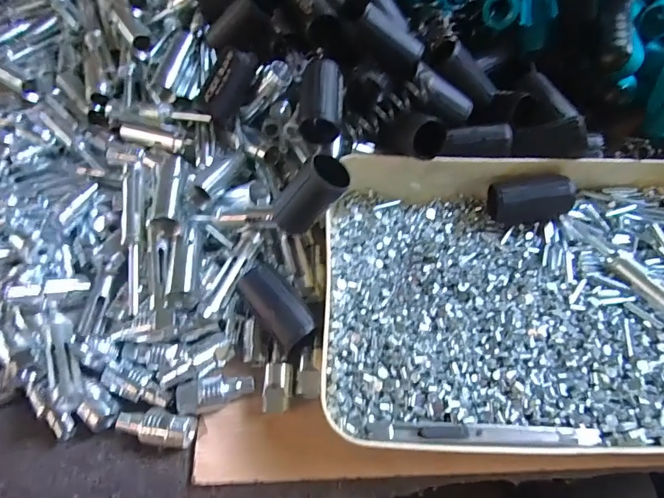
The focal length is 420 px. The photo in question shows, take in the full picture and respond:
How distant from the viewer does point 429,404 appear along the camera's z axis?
0.266 meters

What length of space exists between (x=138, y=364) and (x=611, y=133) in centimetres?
49.4

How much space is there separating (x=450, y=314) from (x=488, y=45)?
0.963ft

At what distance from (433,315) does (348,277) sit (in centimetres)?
6.9

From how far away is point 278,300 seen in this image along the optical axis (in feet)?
0.947

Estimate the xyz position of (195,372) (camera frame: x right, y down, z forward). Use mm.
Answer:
(-92, 84, 288)

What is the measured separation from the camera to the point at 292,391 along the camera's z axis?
0.966ft

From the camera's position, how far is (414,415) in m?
0.265

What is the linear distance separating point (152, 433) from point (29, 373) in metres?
0.095

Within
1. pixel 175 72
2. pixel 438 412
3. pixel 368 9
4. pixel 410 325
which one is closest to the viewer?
pixel 438 412

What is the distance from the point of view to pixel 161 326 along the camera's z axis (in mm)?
301

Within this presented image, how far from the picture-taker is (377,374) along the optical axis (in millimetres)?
274

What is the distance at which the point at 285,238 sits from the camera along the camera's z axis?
0.336m

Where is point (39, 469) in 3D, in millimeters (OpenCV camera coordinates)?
(-198, 148, 287)

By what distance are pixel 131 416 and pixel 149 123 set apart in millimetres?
259

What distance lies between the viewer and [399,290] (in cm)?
32.3

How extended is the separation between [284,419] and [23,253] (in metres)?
0.243

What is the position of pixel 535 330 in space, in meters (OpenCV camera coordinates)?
(0.144, 0.058, 0.301)

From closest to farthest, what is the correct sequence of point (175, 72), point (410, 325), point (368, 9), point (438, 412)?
point (438, 412) < point (410, 325) < point (368, 9) < point (175, 72)

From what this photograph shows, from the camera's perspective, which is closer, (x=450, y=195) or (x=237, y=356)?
(x=237, y=356)

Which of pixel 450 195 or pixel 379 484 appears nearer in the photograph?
pixel 379 484

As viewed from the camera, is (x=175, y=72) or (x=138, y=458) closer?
(x=138, y=458)

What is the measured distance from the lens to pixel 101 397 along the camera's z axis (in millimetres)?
298
